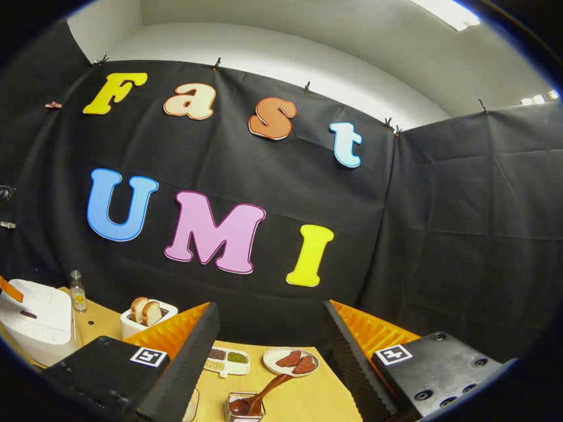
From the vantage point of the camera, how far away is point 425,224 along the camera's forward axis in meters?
0.807

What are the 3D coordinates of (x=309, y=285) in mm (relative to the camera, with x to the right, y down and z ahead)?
(124, 366, 867)

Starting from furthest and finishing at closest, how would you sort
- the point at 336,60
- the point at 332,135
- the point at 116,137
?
the point at 336,60 > the point at 332,135 > the point at 116,137

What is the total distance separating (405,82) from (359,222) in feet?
6.183

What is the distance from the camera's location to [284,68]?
3.353 ft

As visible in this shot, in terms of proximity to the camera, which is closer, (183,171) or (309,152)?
(183,171)

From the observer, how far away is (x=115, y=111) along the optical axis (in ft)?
2.154

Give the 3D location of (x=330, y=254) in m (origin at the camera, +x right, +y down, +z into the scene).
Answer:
(0.216, 0.216, 0.907)

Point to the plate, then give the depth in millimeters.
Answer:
(290, 361), 546 millimeters

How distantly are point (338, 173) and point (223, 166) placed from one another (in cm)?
52.3

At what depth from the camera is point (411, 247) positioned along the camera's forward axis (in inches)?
32.84

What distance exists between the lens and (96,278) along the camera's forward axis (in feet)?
1.996

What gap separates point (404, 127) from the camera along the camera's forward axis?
1.233 m

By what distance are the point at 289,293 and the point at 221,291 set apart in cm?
28.4

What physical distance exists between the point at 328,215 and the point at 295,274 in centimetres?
32.3

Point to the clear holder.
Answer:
[245,419]

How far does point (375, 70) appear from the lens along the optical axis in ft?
4.677

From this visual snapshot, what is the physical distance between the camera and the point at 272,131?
0.880 metres

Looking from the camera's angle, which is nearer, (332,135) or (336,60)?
(332,135)
